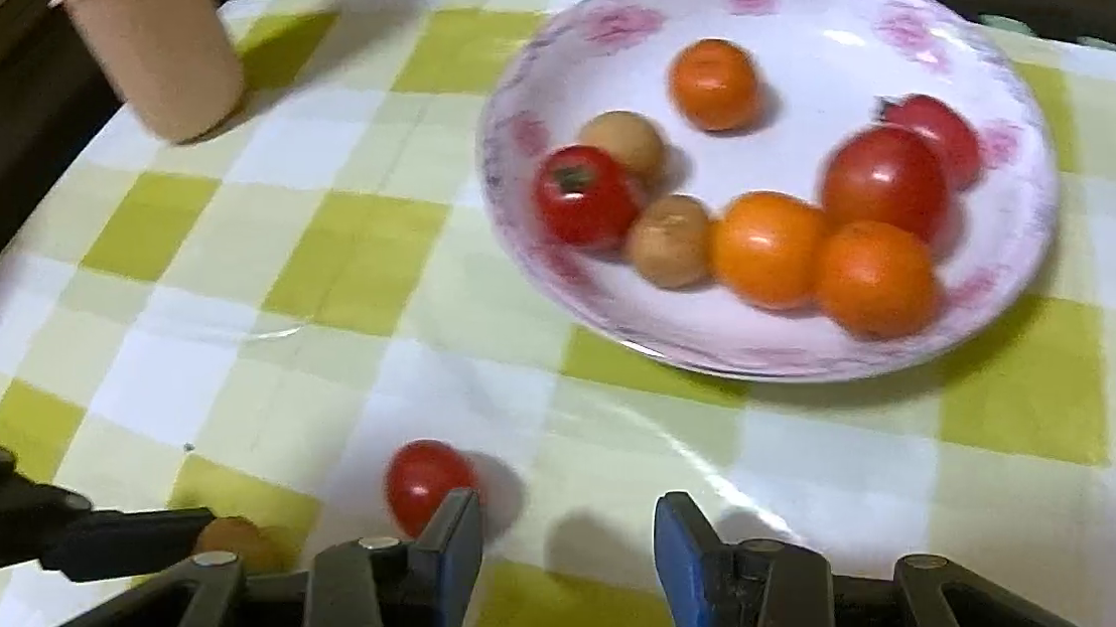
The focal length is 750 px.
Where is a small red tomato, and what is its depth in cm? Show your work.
Pixel: (589, 205)
Opposite edges: (538, 171), (631, 224)
Size in pixels = √((631 − 538)² + (224 − 171)²) = 107 px
True size ≈ 3.0 cm
Depth = focal length × true size / size in pixels = 750 × 3.0 / 107 = 21.0 cm
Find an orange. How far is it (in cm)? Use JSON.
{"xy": [874, 287], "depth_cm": 17.0}
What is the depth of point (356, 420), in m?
0.224
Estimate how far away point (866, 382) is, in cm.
20.3
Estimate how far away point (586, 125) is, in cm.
23.5
